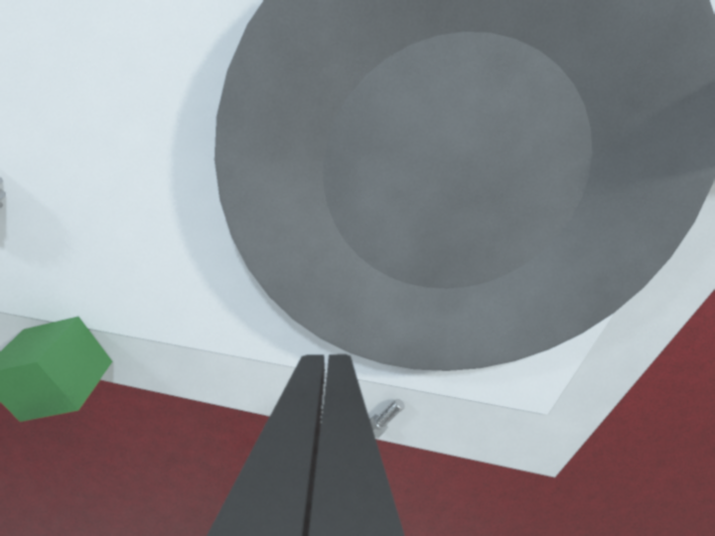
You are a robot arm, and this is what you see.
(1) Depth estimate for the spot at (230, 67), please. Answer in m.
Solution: Close to 0.181 metres.
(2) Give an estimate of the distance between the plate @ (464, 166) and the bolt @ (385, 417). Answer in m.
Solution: About 0.175 metres, straight-line.
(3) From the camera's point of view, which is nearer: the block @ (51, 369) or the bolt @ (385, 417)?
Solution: The nearer one is the block.
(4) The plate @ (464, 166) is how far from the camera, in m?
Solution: It's about 0.215 metres away.
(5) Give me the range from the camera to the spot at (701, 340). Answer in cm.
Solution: That's 146.3 centimetres.
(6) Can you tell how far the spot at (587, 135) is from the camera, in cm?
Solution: It's about 20.6 centimetres away.
